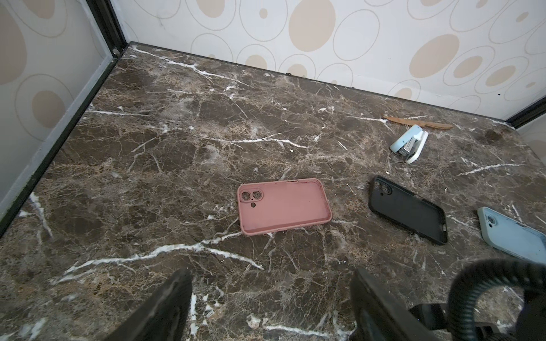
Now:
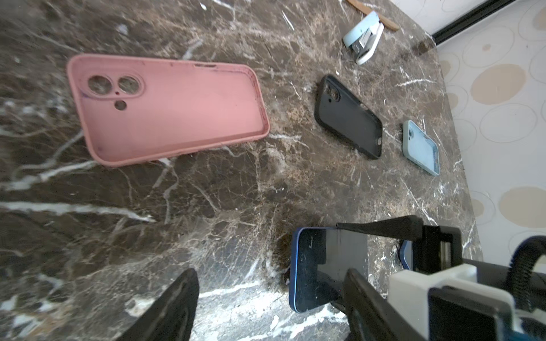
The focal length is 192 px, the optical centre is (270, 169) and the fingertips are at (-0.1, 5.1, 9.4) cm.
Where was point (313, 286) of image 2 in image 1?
out of view
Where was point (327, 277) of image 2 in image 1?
out of view
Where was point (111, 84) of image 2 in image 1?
[250, 195]
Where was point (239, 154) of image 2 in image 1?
[311, 233]
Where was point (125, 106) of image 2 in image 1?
[255, 205]
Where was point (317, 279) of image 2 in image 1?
out of view
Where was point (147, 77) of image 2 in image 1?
[264, 190]
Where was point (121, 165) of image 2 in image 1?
[251, 235]
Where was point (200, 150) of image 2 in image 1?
[288, 229]
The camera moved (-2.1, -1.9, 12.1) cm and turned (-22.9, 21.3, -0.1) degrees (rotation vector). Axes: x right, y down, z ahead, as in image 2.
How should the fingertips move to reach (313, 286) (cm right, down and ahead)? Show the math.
In image 1: out of view, so can't triangulate
Estimated depth ≈ 18.3 cm
Right of the camera ≈ 4.1 cm
Down from the camera ≈ 10.4 cm
From the fingertips = (right, down, depth) - fingertips = (4.1, 10.4, 18.3) - (-0.1, 5.1, 9.4) = (4.2, 5.3, 8.9) cm
Would closing now pinch that exact spot? no
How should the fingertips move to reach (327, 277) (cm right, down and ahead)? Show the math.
In image 1: out of view, so can't triangulate
Estimated depth ≈ 19.8 cm
Right of the camera ≈ 5.9 cm
Down from the camera ≈ 10.4 cm
From the fingertips = (right, down, depth) - fingertips = (5.9, 10.4, 19.8) - (-0.1, 5.1, 9.4) = (6.0, 5.3, 10.4) cm
Would closing now pinch that exact spot? no
